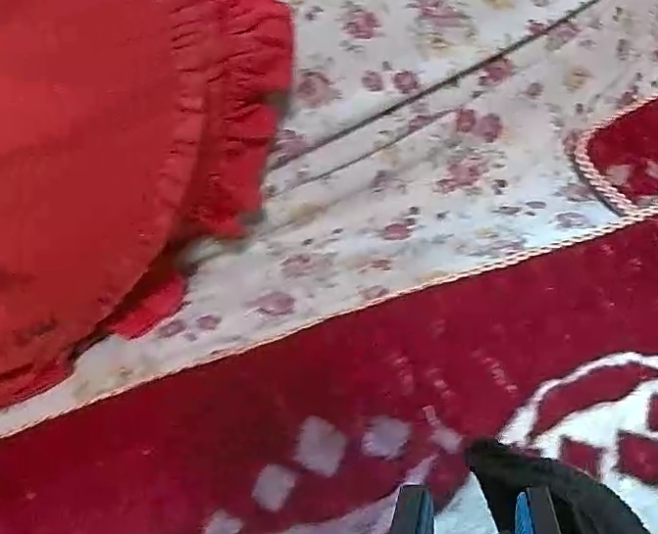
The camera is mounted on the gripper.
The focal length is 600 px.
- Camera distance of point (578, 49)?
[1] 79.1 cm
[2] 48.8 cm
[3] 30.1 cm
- 2
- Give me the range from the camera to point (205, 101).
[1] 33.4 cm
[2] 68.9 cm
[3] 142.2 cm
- 1
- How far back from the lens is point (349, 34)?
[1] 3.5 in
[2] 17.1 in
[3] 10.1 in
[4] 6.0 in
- 2
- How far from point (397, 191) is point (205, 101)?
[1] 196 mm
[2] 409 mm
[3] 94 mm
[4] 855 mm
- 1
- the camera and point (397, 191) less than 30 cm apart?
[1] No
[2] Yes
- 1
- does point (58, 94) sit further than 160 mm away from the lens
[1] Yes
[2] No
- 1
